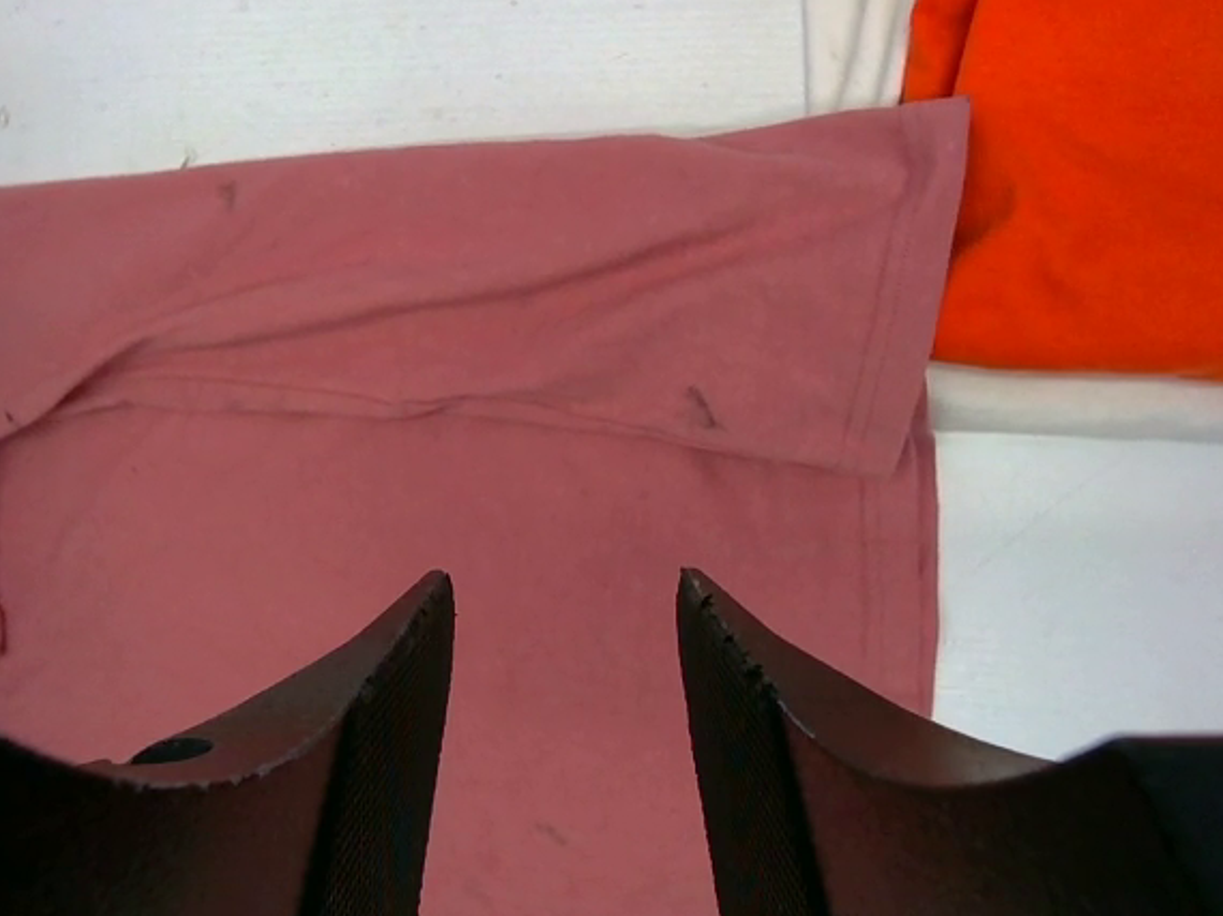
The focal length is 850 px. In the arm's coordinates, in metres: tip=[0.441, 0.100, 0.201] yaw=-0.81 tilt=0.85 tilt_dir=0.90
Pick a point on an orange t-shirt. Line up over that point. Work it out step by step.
Orange t-shirt: pixel (1095, 52)
Where the gripper would land: (645, 494)
Gap right in the image ≈ 0.141 m
Gap up in the image ≈ 0.142 m
Image right, in the arm's axes = (cos(yaw), sin(yaw)) = (cos(-0.81), sin(-0.81)) = (0.689, -0.724)
Image up, in the arm's axes = (-sin(yaw), cos(yaw)) = (0.724, 0.689)
Move = gap right × image right + gap up × image up = 0.141 × (0.689, -0.724) + 0.142 × (0.724, 0.689) = (0.200, -0.004) m
Goal = tip + move = (0.441, 0.100) + (0.200, -0.004) = (0.641, 0.096) m
Distance to move = √(0.200² + (-0.004)²) = 0.200 m
Lined up before moving (within 0.02 m)? 0.200 ≥ 0.02, so no
